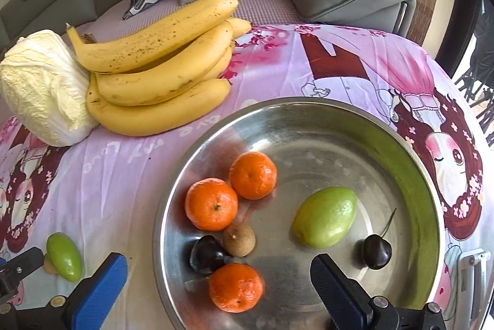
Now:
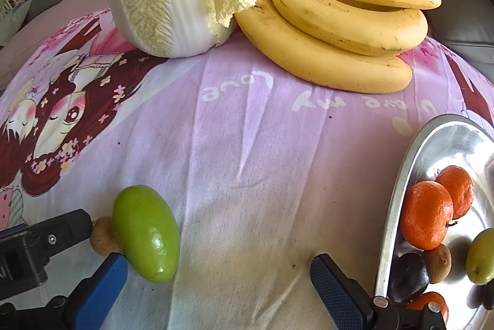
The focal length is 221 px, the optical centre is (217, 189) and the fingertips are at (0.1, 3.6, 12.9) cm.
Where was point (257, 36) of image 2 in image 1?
[101, 121]
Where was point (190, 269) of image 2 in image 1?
[90, 271]
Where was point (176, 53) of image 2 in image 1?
[70, 143]
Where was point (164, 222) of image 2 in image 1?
[70, 248]
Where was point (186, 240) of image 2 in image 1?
[86, 255]
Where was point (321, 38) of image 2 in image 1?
[134, 105]
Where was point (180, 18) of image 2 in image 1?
[58, 129]
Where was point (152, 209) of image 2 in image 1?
[61, 241]
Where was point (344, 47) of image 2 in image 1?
[150, 103]
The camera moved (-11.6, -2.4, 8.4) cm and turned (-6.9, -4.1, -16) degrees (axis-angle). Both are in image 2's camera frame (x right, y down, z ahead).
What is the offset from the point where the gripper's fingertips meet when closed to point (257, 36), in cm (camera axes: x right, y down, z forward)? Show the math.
In image 1: (101, 121)
Lens distortion: too large to triangulate
Depth by eye ≈ 13.2 cm
Right of the camera ≈ 3.0 cm
Down from the camera ≈ -11.2 cm
From the fingertips = (right, down, depth) - fingertips = (3.0, -11.2, 13.2) - (0.1, 3.6, 12.9) = (2.9, -14.8, 0.3) cm
Would closing now pinch that exact spot? no
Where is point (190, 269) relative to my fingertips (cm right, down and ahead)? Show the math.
In image 1: (90, 271)
Lens distortion: too large to triangulate
Depth by eye ≈ 12.0 cm
Right of the camera ≈ -1.5 cm
Down from the camera ≈ 4.6 cm
From the fingertips = (right, down, depth) - fingertips = (-1.5, 4.6, 12.0) - (0.1, 3.6, 12.9) = (-1.6, 1.0, -0.9) cm
Would closing now pinch that exact spot? yes
